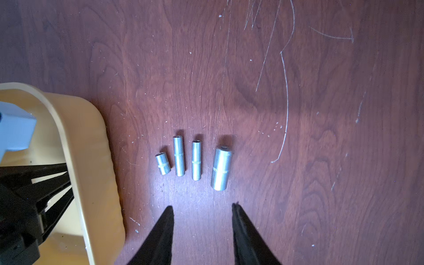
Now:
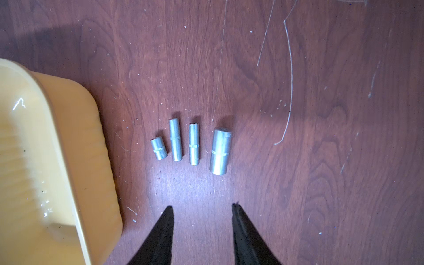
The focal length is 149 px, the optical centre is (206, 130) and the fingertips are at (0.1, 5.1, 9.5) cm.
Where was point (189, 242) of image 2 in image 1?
[189, 253]
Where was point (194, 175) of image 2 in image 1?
[195, 189]
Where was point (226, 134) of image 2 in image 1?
[227, 153]
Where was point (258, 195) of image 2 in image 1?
[256, 209]
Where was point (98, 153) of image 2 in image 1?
[104, 166]
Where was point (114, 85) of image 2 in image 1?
[122, 102]
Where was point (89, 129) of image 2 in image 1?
[96, 143]
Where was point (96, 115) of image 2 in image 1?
[103, 130]
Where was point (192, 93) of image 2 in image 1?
[196, 113]
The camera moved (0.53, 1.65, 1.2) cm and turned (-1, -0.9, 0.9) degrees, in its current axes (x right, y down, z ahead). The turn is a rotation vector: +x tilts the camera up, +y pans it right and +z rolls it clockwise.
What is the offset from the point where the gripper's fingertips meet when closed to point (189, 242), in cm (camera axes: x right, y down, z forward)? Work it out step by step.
Same point in image 1: (189, 253)
Lens distortion: small
Corrected for the turn = (189, 253) rotated by (1, 0.9, -0.9) degrees = (193, 249)
Parallax in y = 249 - 242 = 7 px, too small to triangulate
Depth by eye ≈ 20.3 cm
Right of the camera ≈ -2.2 cm
Down from the camera ≈ 14.3 cm
Offset = (right, down, depth) - fingertips = (-2.2, 14.3, 20.3) - (0.1, 5.1, 9.5) = (-2.3, 9.2, 10.8) cm
Between the fingers? no
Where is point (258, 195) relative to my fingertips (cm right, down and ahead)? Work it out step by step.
Same point in image 1: (256, 209)
Lens distortion: small, but non-square pixels can throw off triangulation
Depth by eye ≈ 17.4 cm
Right of the camera ≈ 6.1 cm
Down from the camera ≈ 7.1 cm
Offset = (right, down, depth) - fingertips = (6.1, 7.1, 17.4) - (0.1, 5.1, 9.5) = (6.0, 2.0, 7.9) cm
Between the fingers? no
